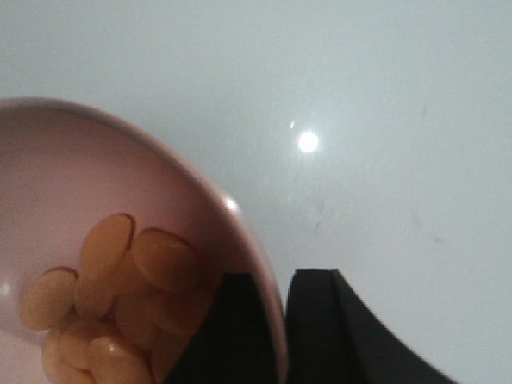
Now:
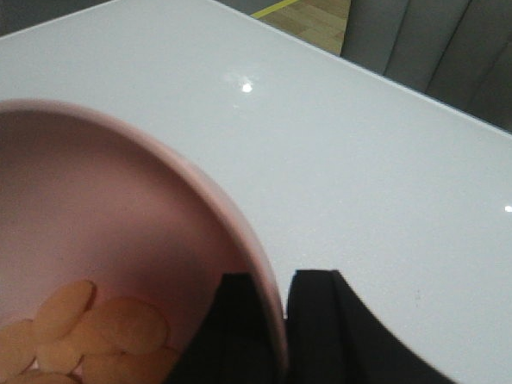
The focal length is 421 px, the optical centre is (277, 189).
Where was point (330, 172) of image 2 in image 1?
out of view
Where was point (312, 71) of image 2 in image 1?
out of view
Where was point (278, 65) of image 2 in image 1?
out of view
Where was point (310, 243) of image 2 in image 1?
[297, 68]
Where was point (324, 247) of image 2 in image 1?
[312, 71]
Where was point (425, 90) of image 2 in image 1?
out of view
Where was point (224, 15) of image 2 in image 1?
out of view
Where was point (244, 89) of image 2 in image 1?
out of view
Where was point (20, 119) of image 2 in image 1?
moved
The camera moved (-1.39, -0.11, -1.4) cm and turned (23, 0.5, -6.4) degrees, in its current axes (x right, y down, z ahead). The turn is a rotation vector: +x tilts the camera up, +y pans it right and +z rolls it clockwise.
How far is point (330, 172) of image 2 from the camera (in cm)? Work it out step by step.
Same point in image 1: out of view, so can't triangulate
Estimated depth ~ 46.6 cm
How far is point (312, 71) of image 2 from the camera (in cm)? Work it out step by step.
Same point in image 1: out of view, so can't triangulate
Estimated depth ~ 60.6 cm
